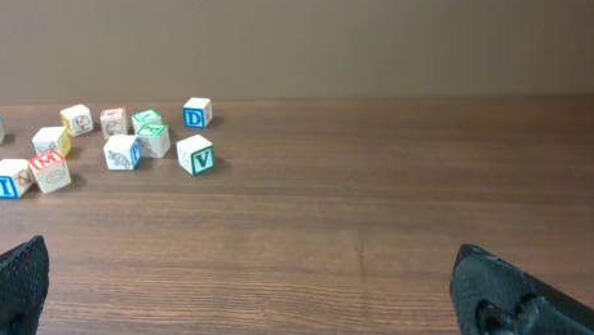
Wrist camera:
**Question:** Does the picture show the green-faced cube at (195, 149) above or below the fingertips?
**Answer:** above

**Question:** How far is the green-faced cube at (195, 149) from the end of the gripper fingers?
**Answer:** about 361 millimeters

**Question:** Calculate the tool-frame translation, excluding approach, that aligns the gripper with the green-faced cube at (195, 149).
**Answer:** left: 61 millimeters, then down: 155 millimeters

